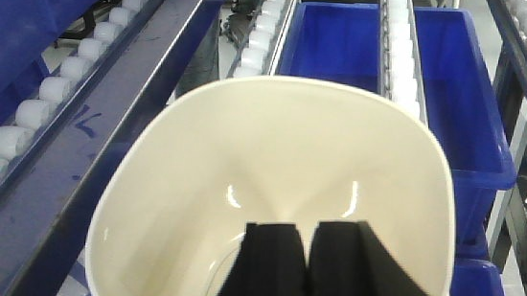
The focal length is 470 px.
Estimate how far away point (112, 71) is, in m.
0.41
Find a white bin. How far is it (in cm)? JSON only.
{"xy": [278, 199], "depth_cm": 29.0}
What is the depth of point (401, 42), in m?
0.50
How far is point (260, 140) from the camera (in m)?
0.27
